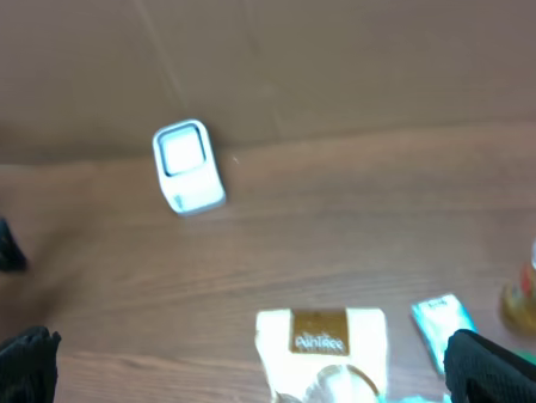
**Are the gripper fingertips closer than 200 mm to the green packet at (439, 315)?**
no

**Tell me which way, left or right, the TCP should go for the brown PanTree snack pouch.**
right

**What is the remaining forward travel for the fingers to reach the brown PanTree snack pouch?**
around 262 mm

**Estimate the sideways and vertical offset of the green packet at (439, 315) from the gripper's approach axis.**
right 198 mm, then down 218 mm

